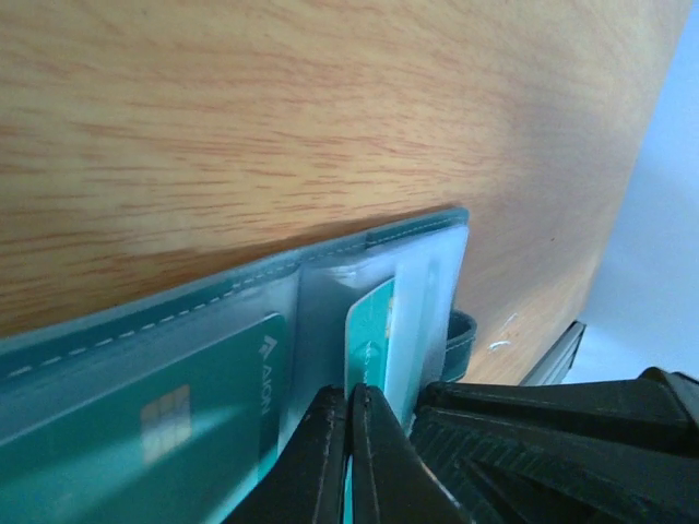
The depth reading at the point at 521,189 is 19.5 centimeters.
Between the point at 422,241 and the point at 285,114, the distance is 5.3 centimeters.
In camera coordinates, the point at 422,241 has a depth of 11.4 centimeters.
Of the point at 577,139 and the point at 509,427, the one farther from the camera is the point at 577,139.
